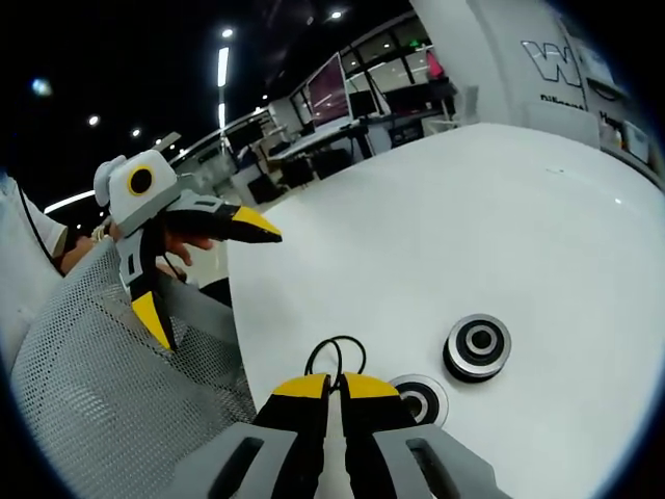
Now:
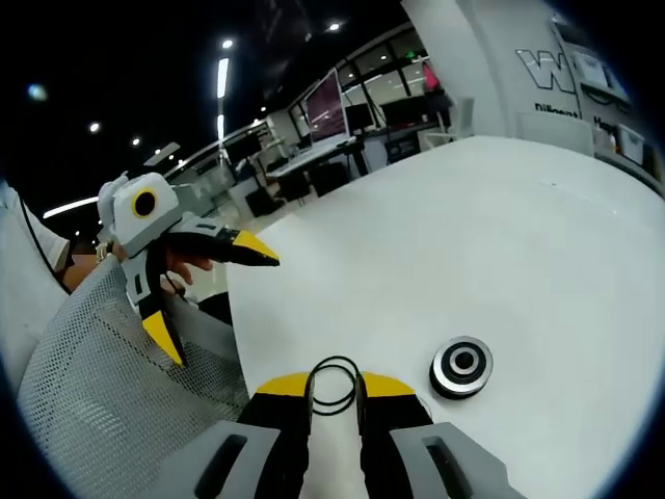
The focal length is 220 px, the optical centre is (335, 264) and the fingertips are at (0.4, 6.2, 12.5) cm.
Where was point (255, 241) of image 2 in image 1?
[255, 217]
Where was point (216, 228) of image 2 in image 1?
[215, 204]
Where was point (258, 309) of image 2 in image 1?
[259, 289]
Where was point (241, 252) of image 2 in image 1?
[241, 227]
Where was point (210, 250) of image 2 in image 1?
[209, 227]
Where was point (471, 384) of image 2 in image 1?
[489, 366]
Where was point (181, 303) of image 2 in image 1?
[178, 284]
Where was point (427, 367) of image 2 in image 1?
[441, 347]
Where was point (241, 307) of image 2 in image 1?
[241, 287]
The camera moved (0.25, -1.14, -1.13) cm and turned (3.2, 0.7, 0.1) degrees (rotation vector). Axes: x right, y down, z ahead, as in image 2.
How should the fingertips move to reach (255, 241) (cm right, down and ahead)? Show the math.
Match in image 1: (255, 217)
Lens distortion: too large to triangulate
Estimated depth ≈ 19.2 cm
Right of the camera ≈ -7.4 cm
Down from the camera ≈ -2.1 cm
Offset = (right, down, depth) - fingertips = (-7.4, -2.1, 19.2) - (0.4, 6.2, 12.5) = (-7.8, -8.3, 6.7) cm
Between the fingers? no
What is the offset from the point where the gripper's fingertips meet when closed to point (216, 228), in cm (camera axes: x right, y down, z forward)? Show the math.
Match in image 1: (215, 204)
Lens distortion: too large to triangulate
Estimated depth ≈ 19.6 cm
Right of the camera ≈ -11.9 cm
Down from the camera ≈ -3.7 cm
Offset = (right, down, depth) - fingertips = (-11.9, -3.7, 19.6) - (0.4, 6.2, 12.5) = (-12.3, -9.9, 7.1) cm
Between the fingers? no
